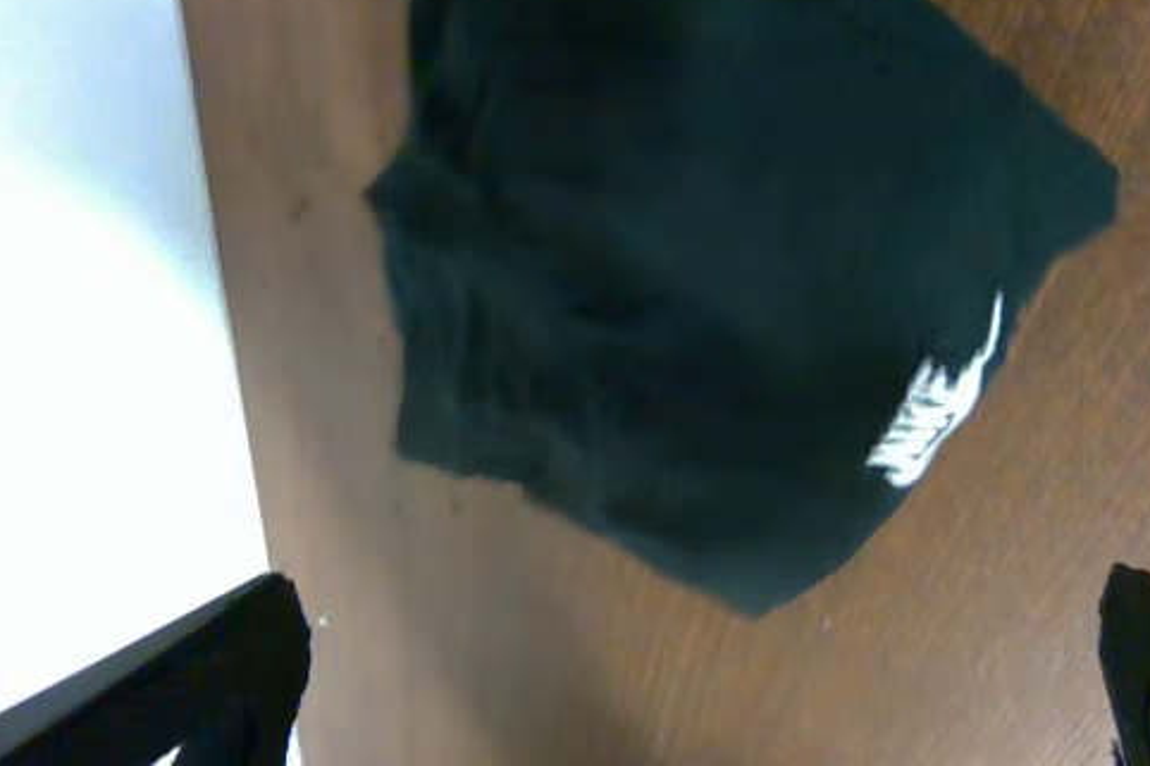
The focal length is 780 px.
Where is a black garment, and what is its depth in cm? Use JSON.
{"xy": [733, 196], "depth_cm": 14.5}
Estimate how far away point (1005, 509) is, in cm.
17.4
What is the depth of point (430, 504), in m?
0.306
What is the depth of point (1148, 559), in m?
0.161
